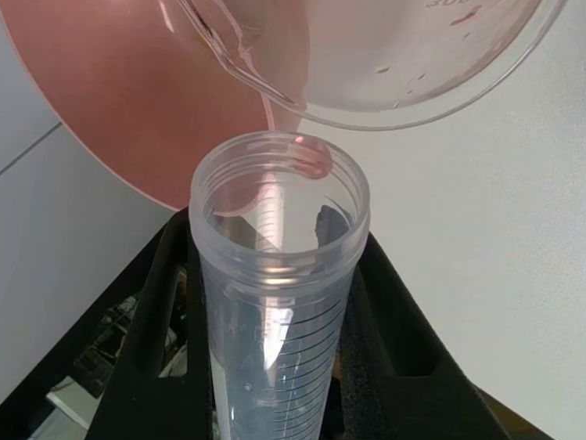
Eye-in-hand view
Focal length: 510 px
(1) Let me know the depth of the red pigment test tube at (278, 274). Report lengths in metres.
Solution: 0.09
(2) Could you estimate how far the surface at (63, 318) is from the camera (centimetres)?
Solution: 63
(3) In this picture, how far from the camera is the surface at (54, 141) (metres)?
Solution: 0.41
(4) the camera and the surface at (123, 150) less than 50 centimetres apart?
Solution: Yes
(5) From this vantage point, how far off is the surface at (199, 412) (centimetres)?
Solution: 7
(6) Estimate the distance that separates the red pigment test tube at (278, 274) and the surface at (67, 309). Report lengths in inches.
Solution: 24
